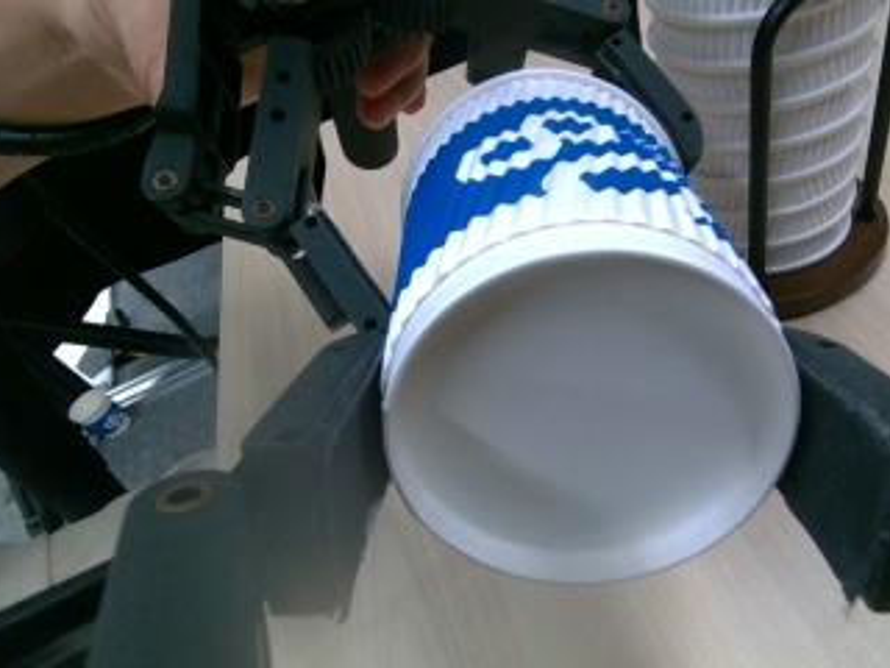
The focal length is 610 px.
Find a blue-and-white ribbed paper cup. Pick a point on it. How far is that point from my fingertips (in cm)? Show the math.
Where the fingertips would meet: at (569, 368), depth ~ 11.2 cm
Blue-and-white ribbed paper cup: at (591, 371), depth ~ 7.6 cm
Ahead = object depth - fingertip depth = 7.6 - 11.2 = -3.6 cm
Right of the fingertips ~ 0.0 cm
Down from the fingertips ~ -0.2 cm
Distance = sqrt(ahead**2 + right**2 + down**2) = sqrt((-3.6)**2 + 0.0**2 + (-0.2)**2) = 3.6 cm
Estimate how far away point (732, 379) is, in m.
0.08
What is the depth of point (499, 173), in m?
0.08
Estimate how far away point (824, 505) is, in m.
0.08
